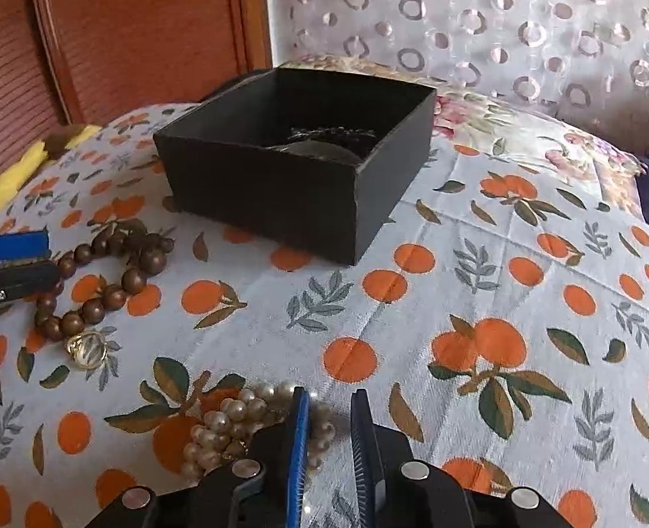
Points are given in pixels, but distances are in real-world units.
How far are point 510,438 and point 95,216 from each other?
289mm

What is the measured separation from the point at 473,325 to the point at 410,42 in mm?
2043

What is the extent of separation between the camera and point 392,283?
0.167 metres

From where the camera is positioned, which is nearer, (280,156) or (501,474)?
(501,474)

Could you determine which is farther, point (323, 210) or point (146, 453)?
point (323, 210)

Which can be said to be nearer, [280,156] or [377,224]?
[280,156]

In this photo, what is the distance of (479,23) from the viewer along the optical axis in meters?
1.428

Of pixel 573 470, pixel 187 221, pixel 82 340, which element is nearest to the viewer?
pixel 573 470

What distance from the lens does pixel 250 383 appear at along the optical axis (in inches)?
5.29

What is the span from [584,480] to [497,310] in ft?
0.290

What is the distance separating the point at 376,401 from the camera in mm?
127

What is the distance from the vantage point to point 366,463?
0.074 meters

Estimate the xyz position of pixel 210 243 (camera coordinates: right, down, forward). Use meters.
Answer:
(-0.063, -0.012, 0.193)

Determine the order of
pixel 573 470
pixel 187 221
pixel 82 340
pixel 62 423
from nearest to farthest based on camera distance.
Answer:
pixel 573 470
pixel 62 423
pixel 82 340
pixel 187 221

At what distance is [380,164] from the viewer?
154 mm

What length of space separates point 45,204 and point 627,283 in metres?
0.463

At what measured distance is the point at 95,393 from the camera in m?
0.131

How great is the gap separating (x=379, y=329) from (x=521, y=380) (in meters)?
0.066

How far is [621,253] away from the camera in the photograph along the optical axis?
0.592ft

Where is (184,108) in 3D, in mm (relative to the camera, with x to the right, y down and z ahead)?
(-160, -183, 363)

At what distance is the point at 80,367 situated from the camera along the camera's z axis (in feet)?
0.460

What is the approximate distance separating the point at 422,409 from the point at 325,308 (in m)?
0.062

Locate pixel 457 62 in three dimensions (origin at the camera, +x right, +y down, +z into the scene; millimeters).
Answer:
(712, -1133, 1643)
